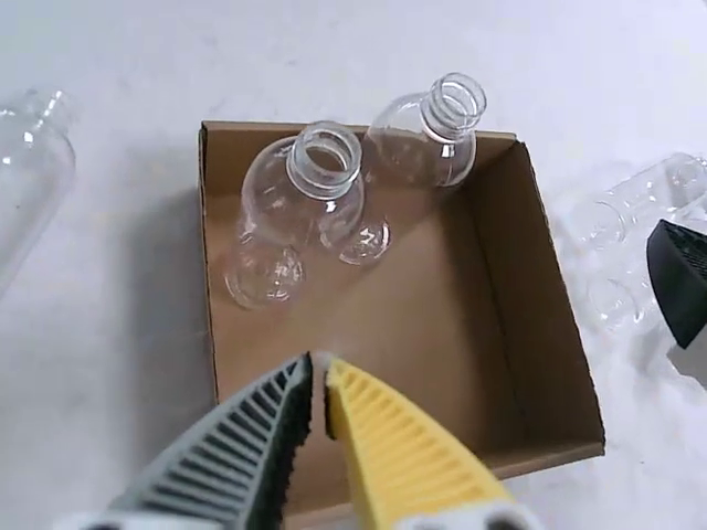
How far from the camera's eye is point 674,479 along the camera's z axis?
286mm

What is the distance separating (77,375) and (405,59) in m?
0.258

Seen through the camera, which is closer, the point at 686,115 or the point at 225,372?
the point at 225,372

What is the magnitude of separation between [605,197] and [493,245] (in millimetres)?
87

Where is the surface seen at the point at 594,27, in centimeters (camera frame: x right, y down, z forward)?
(17.3, -17.3, 36.2)

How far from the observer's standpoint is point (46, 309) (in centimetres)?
22.2

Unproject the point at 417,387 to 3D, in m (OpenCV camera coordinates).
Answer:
(0.032, 0.064, 0.263)

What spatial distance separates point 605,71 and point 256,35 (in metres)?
0.239

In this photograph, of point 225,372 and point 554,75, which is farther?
point 554,75

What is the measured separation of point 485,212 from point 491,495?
0.231 m

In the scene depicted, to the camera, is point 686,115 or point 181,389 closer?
point 181,389

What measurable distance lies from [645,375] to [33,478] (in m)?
0.318

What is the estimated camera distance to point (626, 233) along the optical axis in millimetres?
317

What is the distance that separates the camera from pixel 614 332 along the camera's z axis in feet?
0.968

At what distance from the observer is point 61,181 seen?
24.0 centimetres

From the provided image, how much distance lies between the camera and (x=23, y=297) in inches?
8.74

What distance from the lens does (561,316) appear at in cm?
24.9

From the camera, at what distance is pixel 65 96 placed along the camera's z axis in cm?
25.7

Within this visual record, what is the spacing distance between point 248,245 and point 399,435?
0.586 ft

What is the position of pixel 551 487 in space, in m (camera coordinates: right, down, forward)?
(0.106, 0.120, 0.270)

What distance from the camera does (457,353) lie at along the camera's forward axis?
10.90 inches
